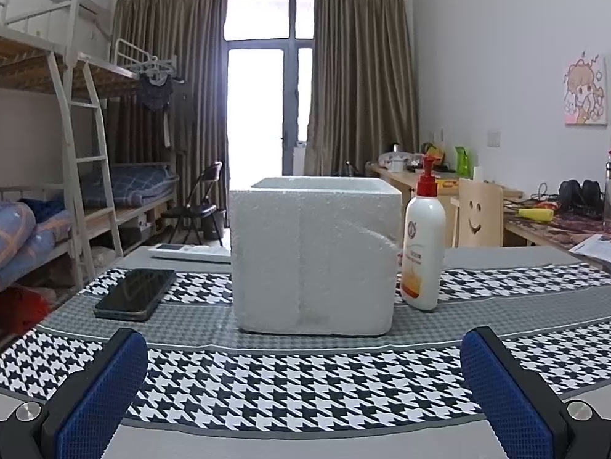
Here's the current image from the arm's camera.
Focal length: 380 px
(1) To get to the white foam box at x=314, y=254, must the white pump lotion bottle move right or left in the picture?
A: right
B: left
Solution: B
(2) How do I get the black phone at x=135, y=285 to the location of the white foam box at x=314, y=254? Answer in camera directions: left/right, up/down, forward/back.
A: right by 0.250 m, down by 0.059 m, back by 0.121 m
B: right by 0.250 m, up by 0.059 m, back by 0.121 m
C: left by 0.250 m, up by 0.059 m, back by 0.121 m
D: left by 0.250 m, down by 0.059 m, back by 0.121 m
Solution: B
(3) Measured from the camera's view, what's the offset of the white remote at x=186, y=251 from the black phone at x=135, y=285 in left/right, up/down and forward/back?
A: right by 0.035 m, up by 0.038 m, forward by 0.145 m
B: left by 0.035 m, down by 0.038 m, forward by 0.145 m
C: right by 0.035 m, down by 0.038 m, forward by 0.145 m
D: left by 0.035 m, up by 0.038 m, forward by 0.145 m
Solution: A
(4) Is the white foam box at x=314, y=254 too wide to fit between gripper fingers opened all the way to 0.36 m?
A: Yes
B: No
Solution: B
